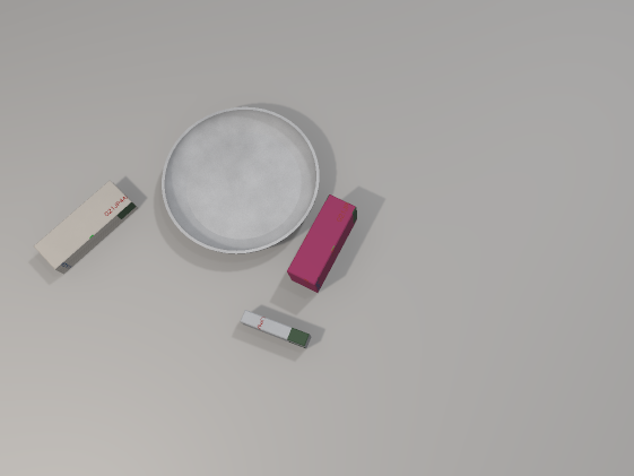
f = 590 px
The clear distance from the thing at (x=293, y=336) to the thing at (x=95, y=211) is 139 mm.
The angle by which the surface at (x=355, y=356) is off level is 0 deg.
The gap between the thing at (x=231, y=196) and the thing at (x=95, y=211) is 28 mm.
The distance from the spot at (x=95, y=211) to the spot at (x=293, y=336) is 203 mm.
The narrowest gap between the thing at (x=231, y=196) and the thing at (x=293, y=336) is 47 mm.
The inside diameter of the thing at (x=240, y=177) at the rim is 131 mm.
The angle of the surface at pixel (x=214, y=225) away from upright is 89 deg.
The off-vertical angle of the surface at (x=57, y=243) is 90 deg.
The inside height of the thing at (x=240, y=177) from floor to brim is 14 mm.
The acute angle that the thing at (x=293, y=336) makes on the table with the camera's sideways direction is 22 deg.
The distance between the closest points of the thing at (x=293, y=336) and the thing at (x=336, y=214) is 36 mm.
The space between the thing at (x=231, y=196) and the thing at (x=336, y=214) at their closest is 11 mm.
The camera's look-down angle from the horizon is 71 deg.
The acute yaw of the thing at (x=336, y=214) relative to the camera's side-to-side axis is 62 deg.
